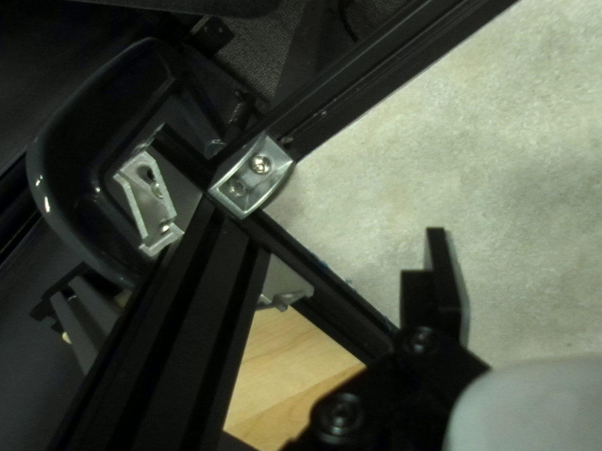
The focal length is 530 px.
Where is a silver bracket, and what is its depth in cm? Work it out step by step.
Position in the image: (252, 174)
Edge pixels: (222, 203), (279, 146)
Apparent size = sqrt((279 - 222)^2 + (203 - 146)^2) = 81 px
Actual size: about 3.4 cm
Depth = focal length * actual size / apparent size = 530 * 3.4 / 81 = 22.2 cm
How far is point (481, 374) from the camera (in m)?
0.087
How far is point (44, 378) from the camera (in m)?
0.491
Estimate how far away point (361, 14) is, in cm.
106.3
